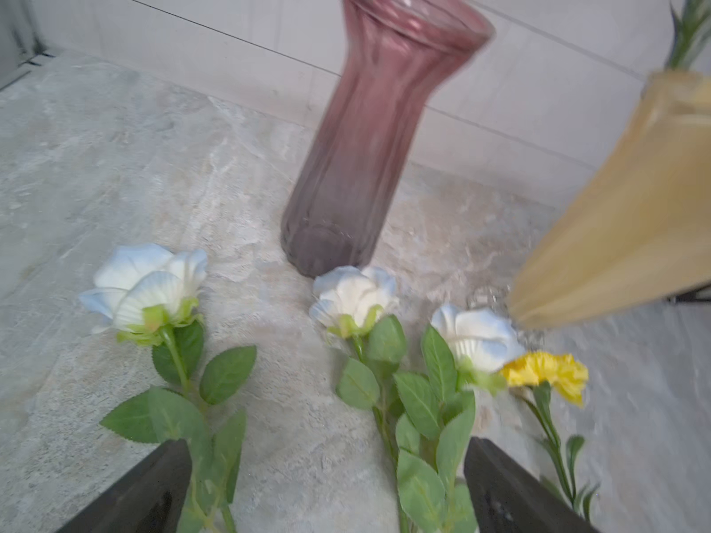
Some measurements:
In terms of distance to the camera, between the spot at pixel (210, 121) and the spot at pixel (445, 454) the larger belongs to the spot at pixel (210, 121).
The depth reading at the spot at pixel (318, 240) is 276 mm.
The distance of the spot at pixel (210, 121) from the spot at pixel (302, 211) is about 252 mm.
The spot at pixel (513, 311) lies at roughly 327 mm from the camera.
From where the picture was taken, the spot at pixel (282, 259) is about 309 mm away.
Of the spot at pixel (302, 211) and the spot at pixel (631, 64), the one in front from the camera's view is the spot at pixel (302, 211).
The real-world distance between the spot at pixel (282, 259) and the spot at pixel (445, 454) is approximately 217 mm.
